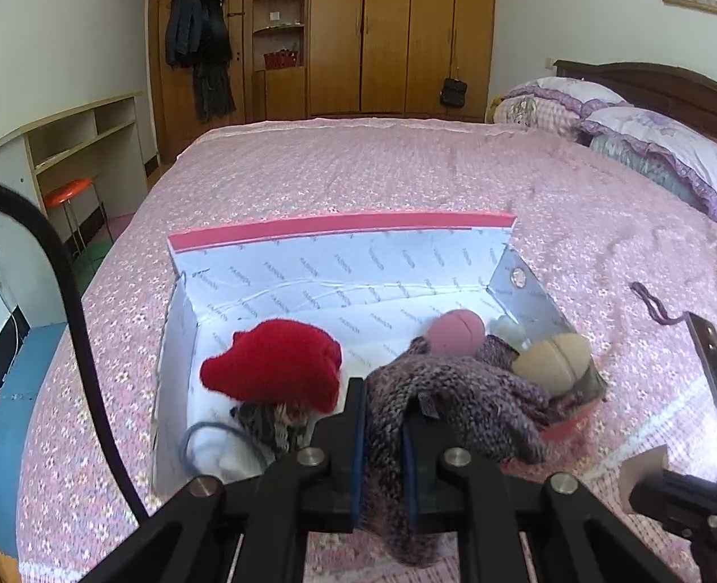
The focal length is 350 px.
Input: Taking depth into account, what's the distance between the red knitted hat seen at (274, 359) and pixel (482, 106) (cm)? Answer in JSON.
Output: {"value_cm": 342.4}
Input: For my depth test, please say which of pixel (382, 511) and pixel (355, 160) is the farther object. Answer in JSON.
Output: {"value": "pixel (355, 160)"}
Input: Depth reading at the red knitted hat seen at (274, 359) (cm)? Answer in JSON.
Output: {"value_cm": 17.3}
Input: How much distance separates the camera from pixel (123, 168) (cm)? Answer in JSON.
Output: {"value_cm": 163.2}
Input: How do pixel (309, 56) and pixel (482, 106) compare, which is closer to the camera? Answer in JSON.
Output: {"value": "pixel (309, 56)"}
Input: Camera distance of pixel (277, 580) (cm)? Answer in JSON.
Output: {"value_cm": 4.1}
